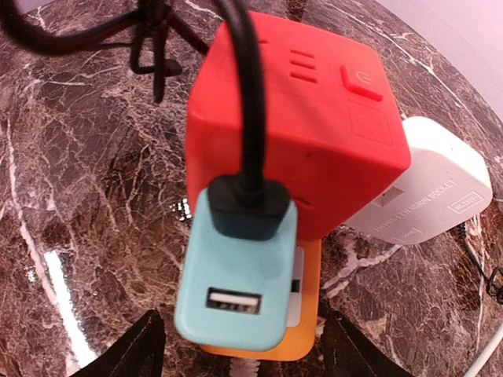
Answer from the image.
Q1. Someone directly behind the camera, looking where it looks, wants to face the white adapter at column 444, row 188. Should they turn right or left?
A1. Right

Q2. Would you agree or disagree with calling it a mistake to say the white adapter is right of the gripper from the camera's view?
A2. Disagree

